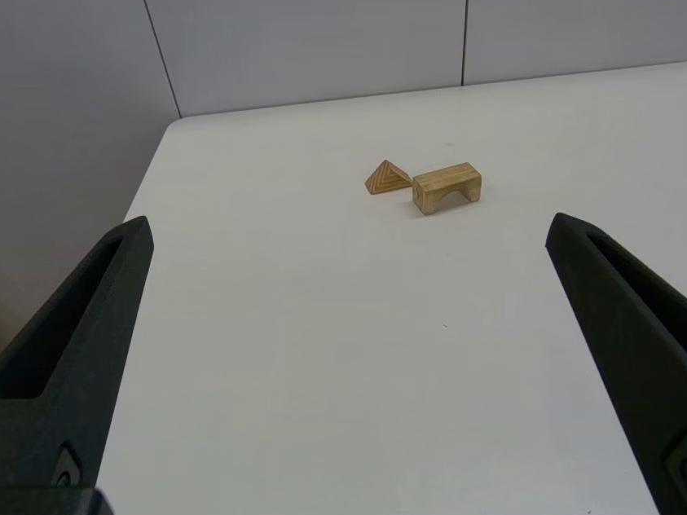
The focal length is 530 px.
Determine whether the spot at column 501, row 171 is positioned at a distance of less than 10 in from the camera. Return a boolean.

false

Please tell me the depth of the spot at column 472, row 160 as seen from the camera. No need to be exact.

23 in

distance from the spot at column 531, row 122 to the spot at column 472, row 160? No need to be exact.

4 in

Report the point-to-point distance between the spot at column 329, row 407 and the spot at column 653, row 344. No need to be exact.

12 in

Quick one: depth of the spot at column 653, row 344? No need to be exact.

3 in

